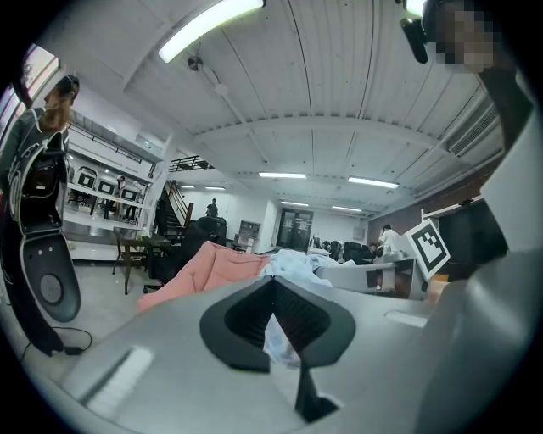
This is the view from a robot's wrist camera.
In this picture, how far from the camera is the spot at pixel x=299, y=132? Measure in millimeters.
Somewhere near 2171 millimeters.
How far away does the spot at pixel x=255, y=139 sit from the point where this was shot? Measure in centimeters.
Roughly 249.8 centimeters from the viewpoint.
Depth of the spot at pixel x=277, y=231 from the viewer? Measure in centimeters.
I'd say 536.7 centimeters.
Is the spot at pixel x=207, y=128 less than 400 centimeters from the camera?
yep
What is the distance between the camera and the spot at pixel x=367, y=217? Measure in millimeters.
Looks like 4691 millimeters.
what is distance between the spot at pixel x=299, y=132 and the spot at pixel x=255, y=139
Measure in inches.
Around 36.2 inches.
